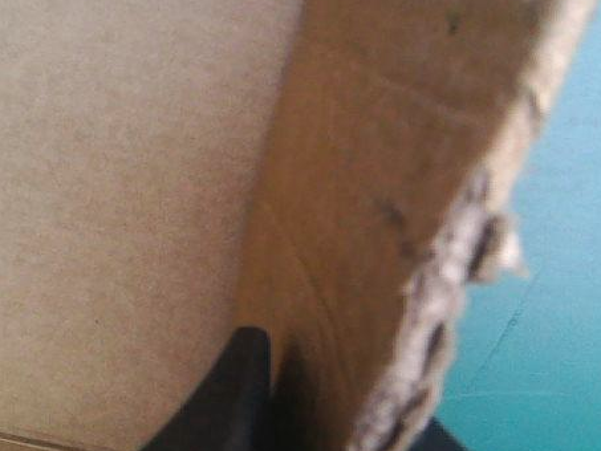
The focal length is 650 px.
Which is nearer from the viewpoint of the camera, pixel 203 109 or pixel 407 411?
pixel 407 411

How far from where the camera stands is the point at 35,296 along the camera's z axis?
168mm

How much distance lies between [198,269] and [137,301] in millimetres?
18

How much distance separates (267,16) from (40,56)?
5.3cm

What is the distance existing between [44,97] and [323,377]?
9.8 cm

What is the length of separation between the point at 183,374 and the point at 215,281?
0.028m

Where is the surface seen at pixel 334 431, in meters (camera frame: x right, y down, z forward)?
(0.005, 0.028, 0.090)

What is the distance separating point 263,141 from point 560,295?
90 millimetres

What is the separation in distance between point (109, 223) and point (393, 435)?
0.333 feet

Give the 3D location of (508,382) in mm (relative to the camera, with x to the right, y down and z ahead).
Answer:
(58, 43, 185)

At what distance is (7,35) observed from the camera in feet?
0.484

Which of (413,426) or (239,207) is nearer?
(413,426)

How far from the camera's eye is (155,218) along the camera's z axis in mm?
162

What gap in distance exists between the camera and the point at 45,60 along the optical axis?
0.149 meters

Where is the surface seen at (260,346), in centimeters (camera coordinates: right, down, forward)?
(-0.7, 2.0, 10.9)

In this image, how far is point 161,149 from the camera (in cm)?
15.6

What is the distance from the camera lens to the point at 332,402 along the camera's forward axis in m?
0.093

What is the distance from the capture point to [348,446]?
0.284 feet

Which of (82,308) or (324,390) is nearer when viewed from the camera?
(324,390)

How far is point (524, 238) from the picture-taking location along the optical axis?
173 millimetres

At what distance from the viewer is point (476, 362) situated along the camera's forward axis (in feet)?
0.600
